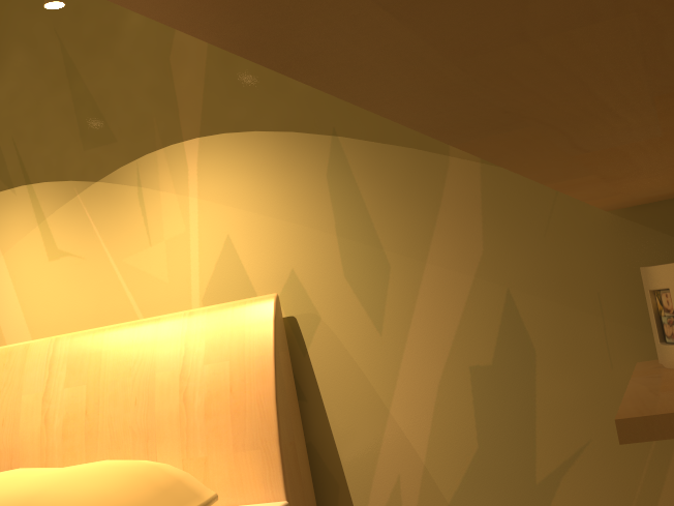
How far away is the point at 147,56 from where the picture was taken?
262 centimetres

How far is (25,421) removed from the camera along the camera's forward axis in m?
2.59

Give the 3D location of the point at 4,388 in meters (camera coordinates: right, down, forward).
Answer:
(-0.97, 0.40, 2.66)

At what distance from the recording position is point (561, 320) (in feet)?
7.27

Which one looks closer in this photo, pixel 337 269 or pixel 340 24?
pixel 340 24

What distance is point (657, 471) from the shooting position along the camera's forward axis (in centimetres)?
214

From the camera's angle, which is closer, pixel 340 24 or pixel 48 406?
pixel 340 24

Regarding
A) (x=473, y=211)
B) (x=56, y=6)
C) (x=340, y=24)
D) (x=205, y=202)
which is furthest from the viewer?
(x=205, y=202)

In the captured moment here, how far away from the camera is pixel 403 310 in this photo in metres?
2.36

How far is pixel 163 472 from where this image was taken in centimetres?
210

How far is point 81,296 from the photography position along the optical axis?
2703mm

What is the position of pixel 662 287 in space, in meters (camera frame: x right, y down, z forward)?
(0.67, 0.07, 1.91)

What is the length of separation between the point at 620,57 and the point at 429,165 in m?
1.82

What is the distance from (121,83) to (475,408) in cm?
135

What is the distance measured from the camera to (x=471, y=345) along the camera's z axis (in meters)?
2.29

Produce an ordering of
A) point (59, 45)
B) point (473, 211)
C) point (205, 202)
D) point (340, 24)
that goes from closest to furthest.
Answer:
point (340, 24) → point (473, 211) → point (205, 202) → point (59, 45)

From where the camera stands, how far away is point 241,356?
7.80 feet

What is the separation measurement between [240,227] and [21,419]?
84cm

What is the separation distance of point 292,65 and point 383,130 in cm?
199

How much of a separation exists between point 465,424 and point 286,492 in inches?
18.7

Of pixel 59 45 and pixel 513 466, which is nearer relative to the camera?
pixel 513 466

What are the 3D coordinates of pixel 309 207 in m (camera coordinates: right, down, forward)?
(-0.07, -0.12, 2.44)

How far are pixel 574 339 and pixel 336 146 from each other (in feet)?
2.55
